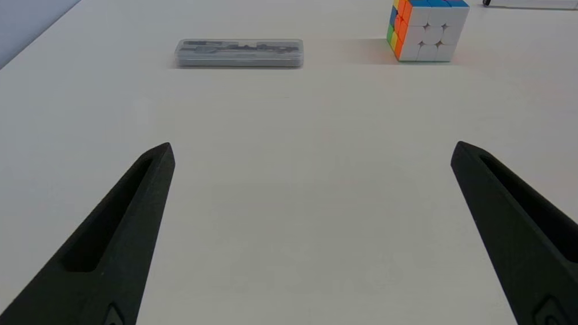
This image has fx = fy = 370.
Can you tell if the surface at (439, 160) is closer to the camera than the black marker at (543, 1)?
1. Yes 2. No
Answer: 1
